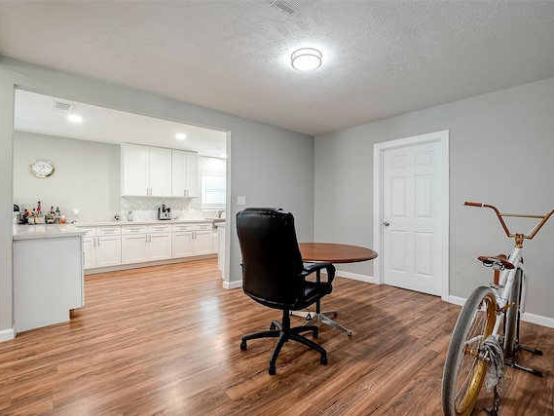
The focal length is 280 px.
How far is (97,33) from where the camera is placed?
2.10m

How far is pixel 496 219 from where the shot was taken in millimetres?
2931

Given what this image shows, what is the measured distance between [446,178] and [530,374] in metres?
2.14

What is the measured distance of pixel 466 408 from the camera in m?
1.45

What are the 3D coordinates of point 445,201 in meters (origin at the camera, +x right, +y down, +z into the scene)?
(2.07, -0.08, 3.33)

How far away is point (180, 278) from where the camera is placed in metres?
4.52

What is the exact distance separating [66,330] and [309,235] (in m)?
3.49

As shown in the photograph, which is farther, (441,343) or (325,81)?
(325,81)

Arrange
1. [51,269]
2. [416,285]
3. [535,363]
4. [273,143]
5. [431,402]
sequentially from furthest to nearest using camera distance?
[273,143] → [416,285] → [51,269] → [535,363] → [431,402]

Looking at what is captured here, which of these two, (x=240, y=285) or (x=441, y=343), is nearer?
(x=441, y=343)

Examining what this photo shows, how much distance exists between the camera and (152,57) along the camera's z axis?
2428 mm

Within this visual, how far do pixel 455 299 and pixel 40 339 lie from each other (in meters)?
4.22

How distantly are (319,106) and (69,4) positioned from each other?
2535 millimetres

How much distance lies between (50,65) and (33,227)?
2107 mm

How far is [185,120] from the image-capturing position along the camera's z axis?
3.51 m

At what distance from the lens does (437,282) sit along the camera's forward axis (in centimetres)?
348

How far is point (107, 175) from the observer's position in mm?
5550

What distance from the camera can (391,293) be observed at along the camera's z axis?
3.63 m

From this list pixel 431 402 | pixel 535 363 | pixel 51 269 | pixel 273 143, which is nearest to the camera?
pixel 431 402

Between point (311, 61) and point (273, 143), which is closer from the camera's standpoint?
point (311, 61)

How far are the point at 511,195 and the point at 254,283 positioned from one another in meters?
2.84

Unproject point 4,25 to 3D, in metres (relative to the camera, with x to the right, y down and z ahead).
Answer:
(-1.94, -1.30, 2.04)

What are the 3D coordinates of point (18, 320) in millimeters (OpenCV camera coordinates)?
(-2310, 1001, 2550)
